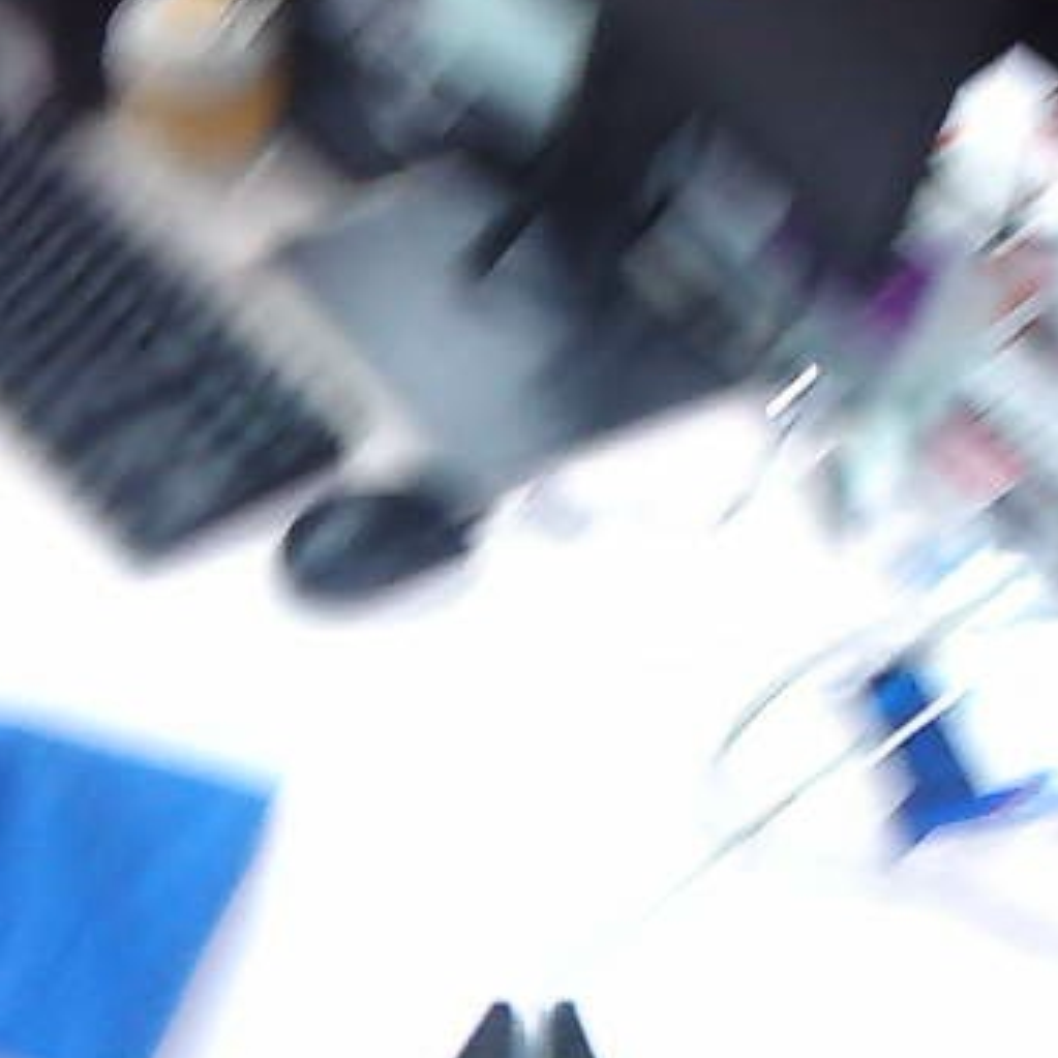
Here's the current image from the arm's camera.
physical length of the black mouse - 3.5 inches
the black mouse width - 2.0 inches
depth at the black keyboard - 28.9 inches
